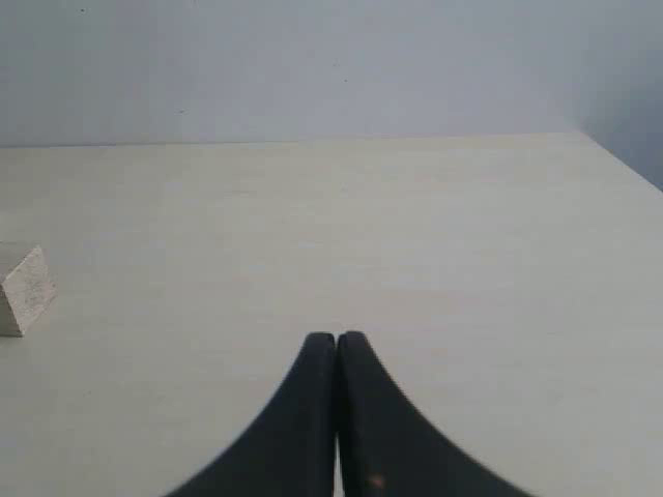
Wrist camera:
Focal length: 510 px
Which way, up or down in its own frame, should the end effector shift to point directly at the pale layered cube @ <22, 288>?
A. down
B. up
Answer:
A
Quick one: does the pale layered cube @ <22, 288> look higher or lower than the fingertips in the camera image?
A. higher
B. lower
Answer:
A
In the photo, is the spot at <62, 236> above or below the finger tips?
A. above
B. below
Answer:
A
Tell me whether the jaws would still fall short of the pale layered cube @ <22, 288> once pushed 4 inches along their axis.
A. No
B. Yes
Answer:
B
